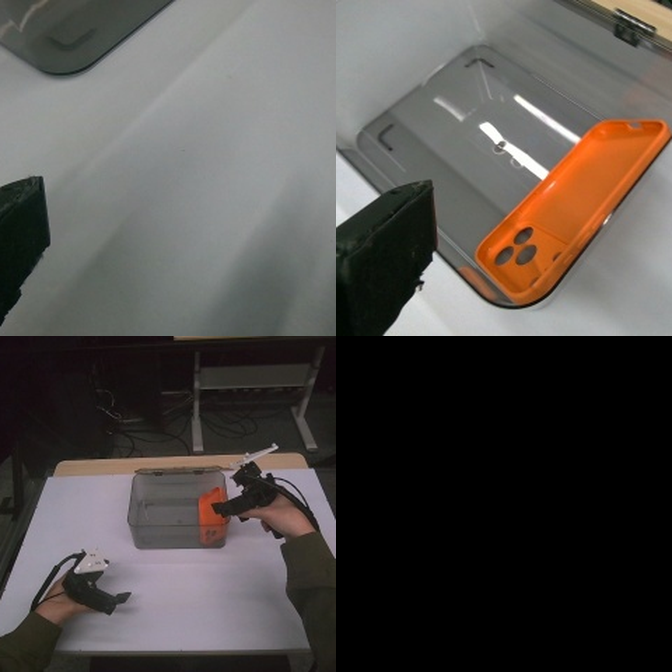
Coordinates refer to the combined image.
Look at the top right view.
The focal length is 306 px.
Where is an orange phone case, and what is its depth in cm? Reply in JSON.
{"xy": [583, 195], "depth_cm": 22.8}
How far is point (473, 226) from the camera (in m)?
0.236
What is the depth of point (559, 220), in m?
0.219
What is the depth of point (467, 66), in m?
0.309
